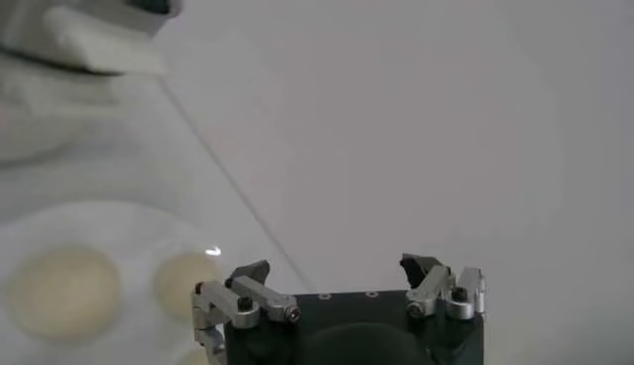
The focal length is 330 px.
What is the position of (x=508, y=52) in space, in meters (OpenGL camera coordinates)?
(0.280, 0.202, -0.479)

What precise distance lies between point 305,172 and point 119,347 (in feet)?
1.270

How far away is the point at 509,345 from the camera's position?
0.569 meters

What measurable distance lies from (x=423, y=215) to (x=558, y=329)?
0.291m

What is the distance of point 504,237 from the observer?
0.534m

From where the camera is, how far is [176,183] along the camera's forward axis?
526 mm

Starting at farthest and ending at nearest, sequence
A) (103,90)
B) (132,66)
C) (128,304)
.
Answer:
(128,304) → (103,90) → (132,66)

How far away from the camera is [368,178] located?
577 mm

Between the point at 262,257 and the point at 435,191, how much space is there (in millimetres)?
323

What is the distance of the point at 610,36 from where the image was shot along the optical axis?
44.1cm

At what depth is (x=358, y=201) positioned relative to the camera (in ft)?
1.939

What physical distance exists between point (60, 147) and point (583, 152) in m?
0.712

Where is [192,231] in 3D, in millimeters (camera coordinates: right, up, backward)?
(-181, -61, -464)

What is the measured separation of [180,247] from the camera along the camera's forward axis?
432 mm

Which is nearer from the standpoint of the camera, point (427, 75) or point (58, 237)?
point (58, 237)

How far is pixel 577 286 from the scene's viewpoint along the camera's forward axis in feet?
1.700

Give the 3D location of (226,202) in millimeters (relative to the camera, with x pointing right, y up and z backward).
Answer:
(-172, -26, -601)

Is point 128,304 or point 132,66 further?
point 128,304

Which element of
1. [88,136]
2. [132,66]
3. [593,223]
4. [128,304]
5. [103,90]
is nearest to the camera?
[132,66]

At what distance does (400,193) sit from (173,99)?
477 millimetres

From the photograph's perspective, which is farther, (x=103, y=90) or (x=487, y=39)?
(x=487, y=39)

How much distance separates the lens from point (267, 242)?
0.636m

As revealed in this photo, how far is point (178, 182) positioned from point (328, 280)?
0.329 meters
